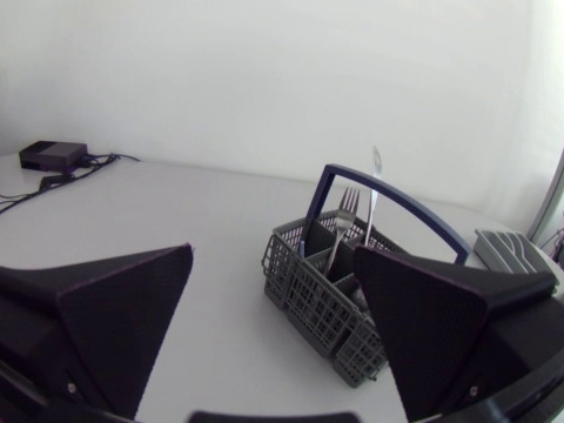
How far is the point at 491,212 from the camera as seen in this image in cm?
91.9

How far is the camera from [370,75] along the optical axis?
2.089 ft

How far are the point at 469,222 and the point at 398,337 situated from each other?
91.1 centimetres

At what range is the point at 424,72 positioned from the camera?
2.060ft

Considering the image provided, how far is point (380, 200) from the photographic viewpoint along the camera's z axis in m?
0.768

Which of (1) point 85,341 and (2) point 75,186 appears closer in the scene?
(1) point 85,341

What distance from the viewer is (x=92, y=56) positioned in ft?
1.770

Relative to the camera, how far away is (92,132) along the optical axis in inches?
26.12

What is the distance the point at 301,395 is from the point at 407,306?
27.6 centimetres

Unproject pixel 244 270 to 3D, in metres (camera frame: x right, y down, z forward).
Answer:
(-0.061, 0.100, 0.437)

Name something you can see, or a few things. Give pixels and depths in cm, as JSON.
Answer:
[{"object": "fork", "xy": [346, 210], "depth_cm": 36.6}]

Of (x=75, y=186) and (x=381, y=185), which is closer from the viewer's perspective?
(x=381, y=185)

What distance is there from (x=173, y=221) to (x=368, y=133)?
57.7cm

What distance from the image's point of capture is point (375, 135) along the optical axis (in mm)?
731

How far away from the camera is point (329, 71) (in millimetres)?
629

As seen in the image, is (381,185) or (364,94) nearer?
(381,185)

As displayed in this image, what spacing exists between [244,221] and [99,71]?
628 mm

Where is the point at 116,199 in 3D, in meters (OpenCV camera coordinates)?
(-0.381, -0.023, 0.532)
